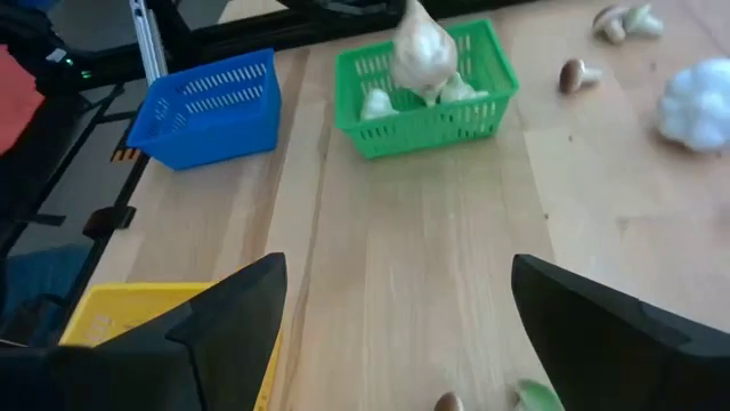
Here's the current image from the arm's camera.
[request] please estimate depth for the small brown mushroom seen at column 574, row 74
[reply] It's roughly 34 centimetres from the lens.
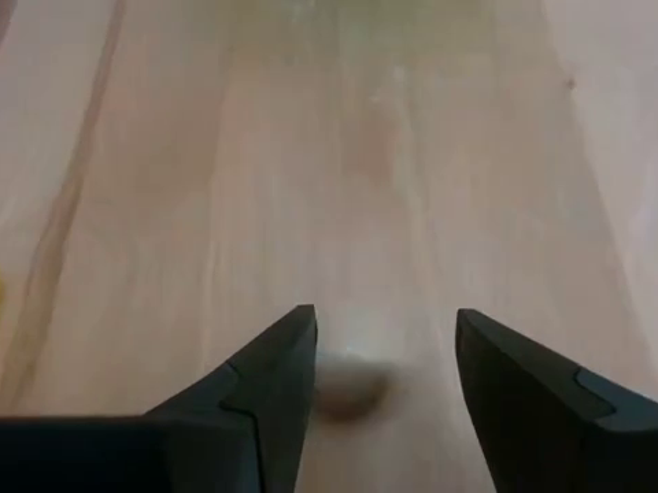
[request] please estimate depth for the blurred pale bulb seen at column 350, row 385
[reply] It's roughly 13 centimetres from the lens.
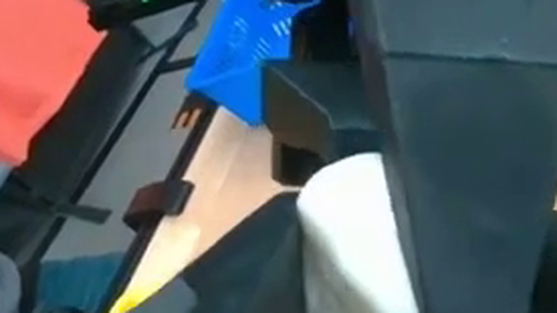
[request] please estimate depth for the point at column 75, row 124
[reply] It's roughly 244 centimetres from the lens.
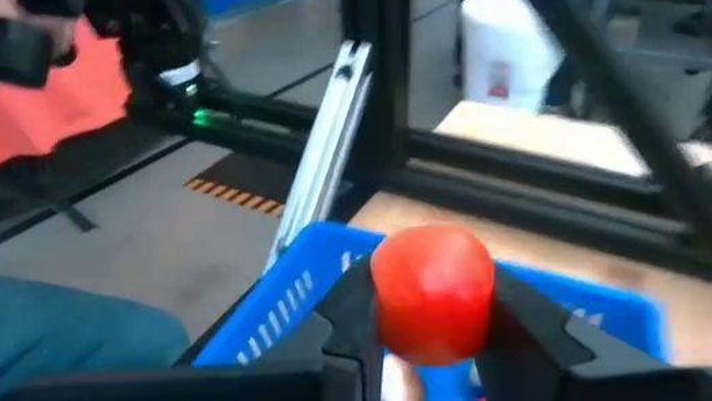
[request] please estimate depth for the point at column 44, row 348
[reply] It's roughly 52 centimetres from the lens.
